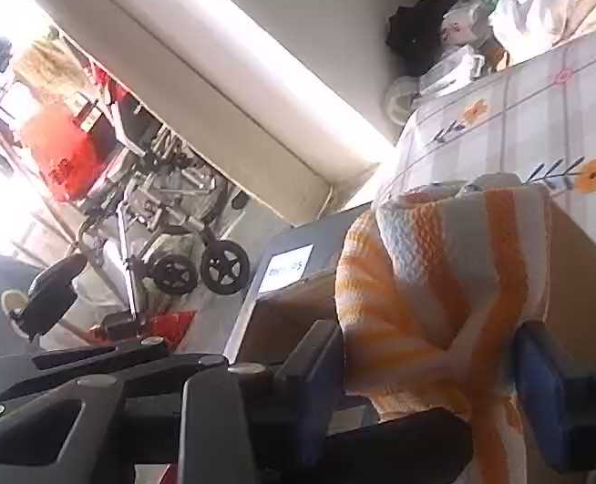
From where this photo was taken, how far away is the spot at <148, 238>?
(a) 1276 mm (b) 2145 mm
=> (b) 2145 mm
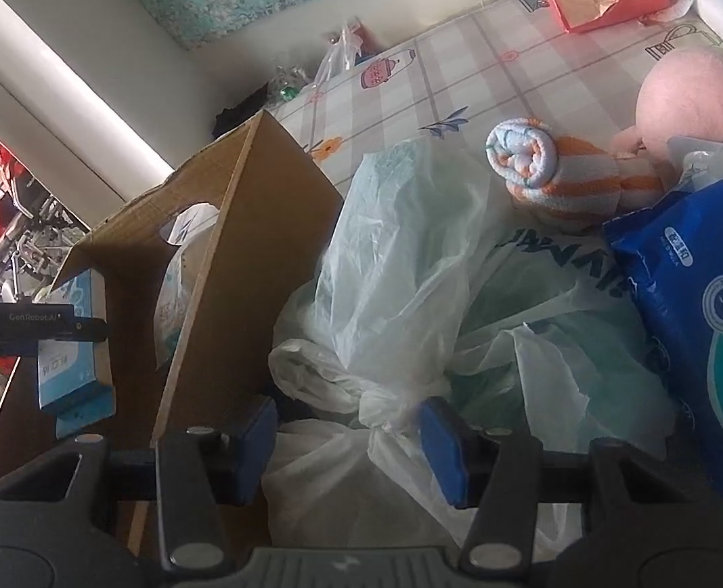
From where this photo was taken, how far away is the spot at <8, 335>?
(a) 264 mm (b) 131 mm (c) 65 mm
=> (a) 264 mm
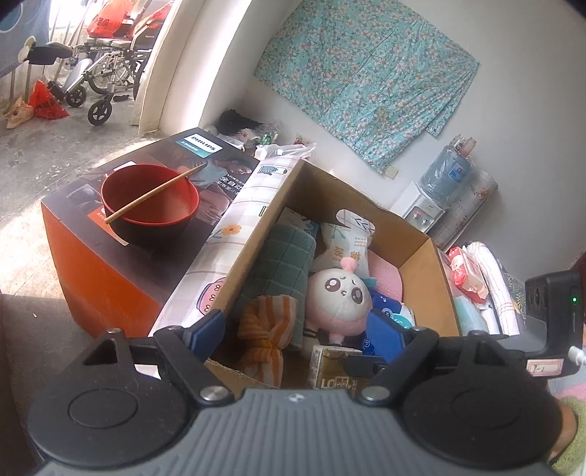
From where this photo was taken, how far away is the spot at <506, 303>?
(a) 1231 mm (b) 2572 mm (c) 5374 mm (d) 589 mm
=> (d) 589 mm
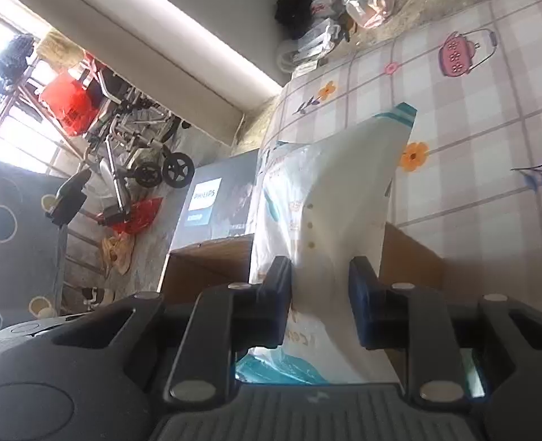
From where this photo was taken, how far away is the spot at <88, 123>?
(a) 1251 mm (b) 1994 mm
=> (b) 1994 mm
